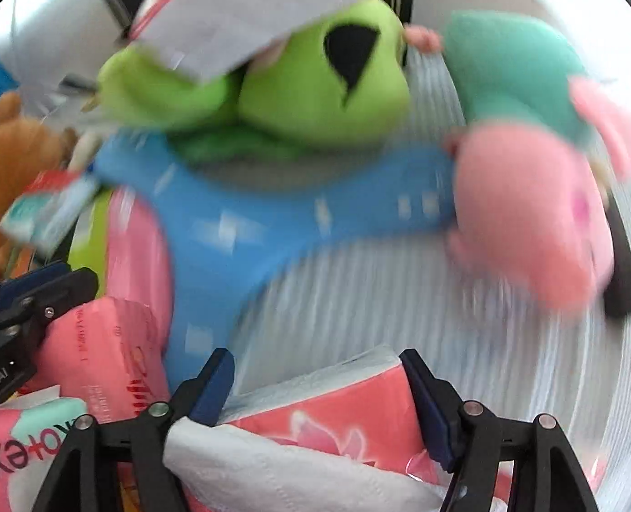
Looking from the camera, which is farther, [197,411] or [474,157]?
[474,157]

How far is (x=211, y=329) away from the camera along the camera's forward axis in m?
0.12

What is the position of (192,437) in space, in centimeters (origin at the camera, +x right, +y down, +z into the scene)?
(-3.3, 4.7, 5.7)

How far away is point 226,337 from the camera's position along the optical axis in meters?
0.12

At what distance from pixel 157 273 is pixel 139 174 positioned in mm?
63

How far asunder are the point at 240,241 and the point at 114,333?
0.234 feet

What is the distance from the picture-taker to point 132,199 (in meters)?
0.14

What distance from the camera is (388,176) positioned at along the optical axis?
0.14 metres

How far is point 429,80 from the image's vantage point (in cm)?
18.6

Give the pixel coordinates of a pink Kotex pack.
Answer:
[9,455]

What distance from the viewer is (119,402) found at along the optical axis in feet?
0.24

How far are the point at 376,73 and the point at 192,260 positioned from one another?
0.403 ft

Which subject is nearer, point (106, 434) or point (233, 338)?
point (106, 434)

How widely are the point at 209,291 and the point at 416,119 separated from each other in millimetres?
170

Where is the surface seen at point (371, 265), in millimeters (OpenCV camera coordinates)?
(28, 5, 138)

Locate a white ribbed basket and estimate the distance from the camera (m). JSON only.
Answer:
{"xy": [404, 301], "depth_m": 0.131}

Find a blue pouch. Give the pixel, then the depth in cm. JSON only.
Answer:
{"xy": [267, 219], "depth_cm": 13.5}

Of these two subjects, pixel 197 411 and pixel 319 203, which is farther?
pixel 319 203

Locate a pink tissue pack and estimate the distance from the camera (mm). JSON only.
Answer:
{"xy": [336, 422], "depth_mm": 78}

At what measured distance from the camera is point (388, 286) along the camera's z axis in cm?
13.4

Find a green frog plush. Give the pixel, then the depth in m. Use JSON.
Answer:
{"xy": [313, 87], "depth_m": 0.109}

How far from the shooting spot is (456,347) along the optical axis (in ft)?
0.39
